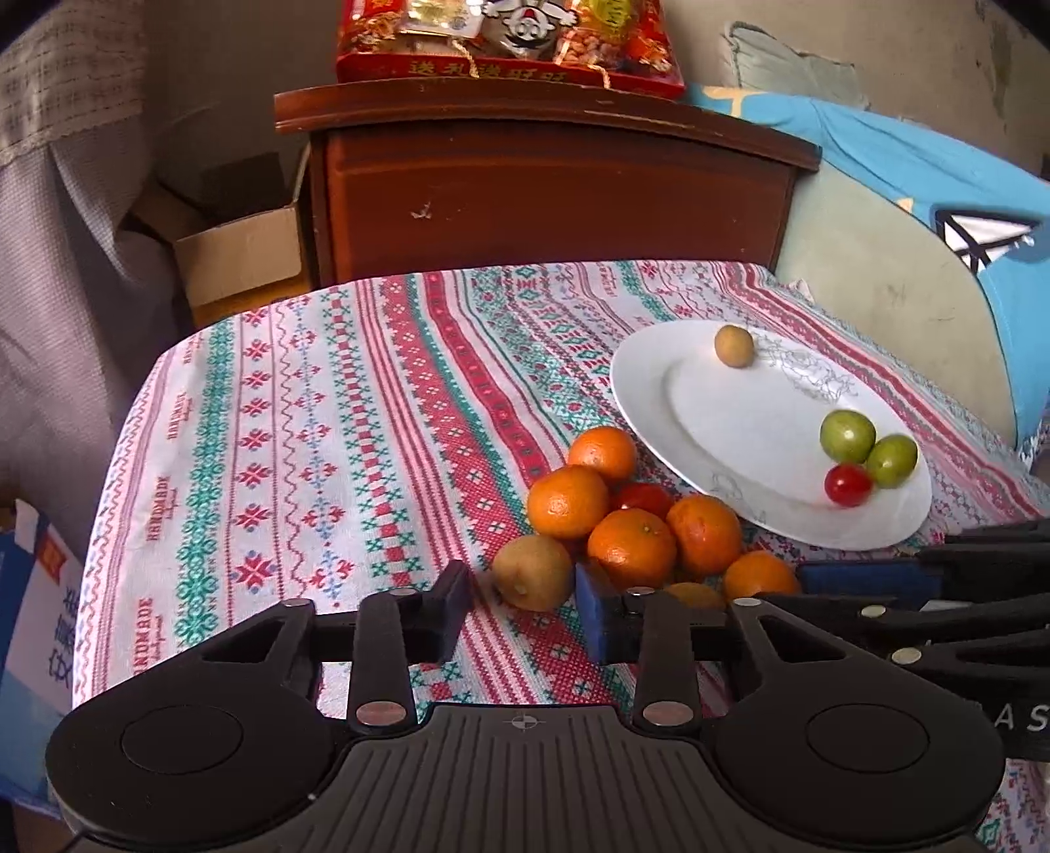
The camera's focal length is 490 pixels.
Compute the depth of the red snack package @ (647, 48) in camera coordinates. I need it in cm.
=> That's 41.2 centimeters.
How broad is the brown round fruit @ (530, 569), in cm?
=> Approximately 2.6 centimeters.
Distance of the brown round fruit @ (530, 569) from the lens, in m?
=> About 0.155 meters from the camera.
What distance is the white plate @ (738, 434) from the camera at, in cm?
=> Depth: 24.2 centimeters.
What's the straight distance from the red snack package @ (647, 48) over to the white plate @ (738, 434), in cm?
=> Estimated: 49.2 centimeters.
